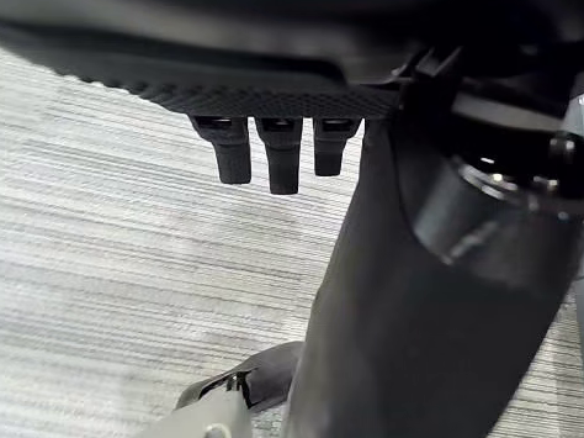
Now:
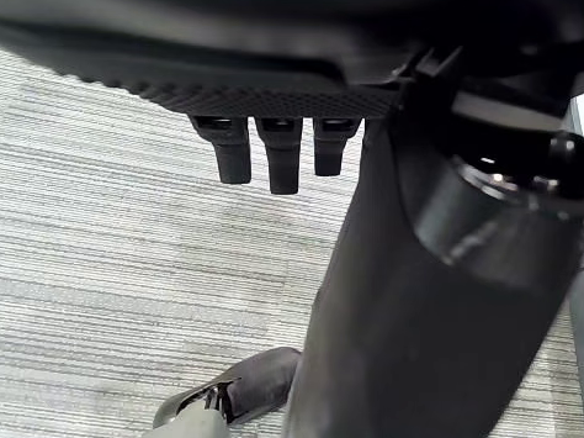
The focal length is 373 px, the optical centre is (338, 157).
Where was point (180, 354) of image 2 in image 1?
[201, 344]
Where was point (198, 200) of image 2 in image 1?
[221, 199]
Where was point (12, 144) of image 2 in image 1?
[50, 143]
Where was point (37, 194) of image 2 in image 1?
[72, 190]
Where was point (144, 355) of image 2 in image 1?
[168, 344]
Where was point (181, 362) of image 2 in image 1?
[202, 351]
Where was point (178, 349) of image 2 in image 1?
[199, 340]
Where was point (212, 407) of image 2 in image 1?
[234, 392]
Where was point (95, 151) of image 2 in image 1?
[126, 151]
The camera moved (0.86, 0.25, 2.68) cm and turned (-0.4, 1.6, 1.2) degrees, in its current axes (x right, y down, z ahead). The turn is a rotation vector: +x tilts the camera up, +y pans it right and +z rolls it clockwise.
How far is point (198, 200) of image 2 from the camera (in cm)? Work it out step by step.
Match in image 1: (221, 199)
Lens distortion: small
Without the rotation = (221, 199) rotated by (0.4, -1.6, -1.2) degrees = (210, 199)
Shift in x = 210 - 198 = 12 px
Pixels from centre = 210 - 338 = -128 px
Depth = (focal length * move right - pixels from centre * move ahead) / shift = (373 * 0.86 - (-128) * 2.68) / 12 = (320.78 - (-343.04)) / 12 = 663.82 / 12 = 55.3 cm
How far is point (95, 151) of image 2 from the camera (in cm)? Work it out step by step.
Match in image 1: (126, 151)
Lens distortion: small
Without the rotation = (126, 151) rotated by (0.4, -1.6, -1.2) degrees = (112, 153)
Shift in x = 112 - 95 = 17 px
Pixels from centre = 112 - 338 = -226 px
Depth = (focal length * move right - pixels from centre * move ahead) / shift = (373 * 0.86 - (-226) * 2.68) / 17 = (320.78 - (-605.68)) / 17 = 926.46 / 17 = 54.5 cm
